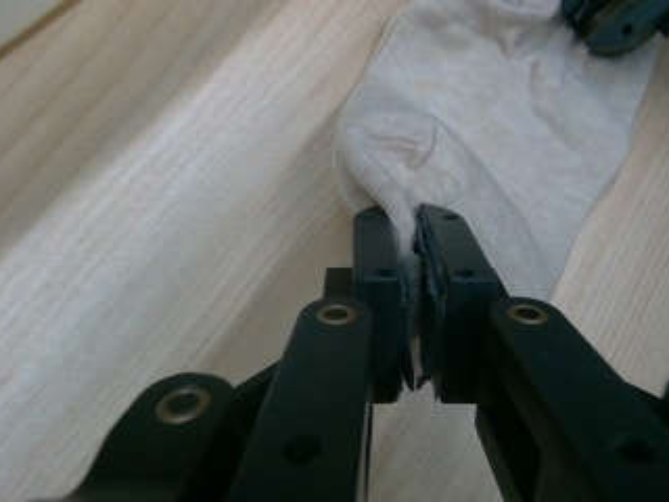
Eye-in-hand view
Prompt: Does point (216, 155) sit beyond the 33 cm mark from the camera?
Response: no

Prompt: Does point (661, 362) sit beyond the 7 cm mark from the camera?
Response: yes

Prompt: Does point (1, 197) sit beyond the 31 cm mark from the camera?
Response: no

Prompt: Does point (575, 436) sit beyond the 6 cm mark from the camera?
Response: no

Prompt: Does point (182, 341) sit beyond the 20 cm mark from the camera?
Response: no

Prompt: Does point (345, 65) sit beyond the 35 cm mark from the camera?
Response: no

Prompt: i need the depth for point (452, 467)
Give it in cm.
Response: 12.1

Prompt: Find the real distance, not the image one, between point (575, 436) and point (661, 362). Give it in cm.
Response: 11.5

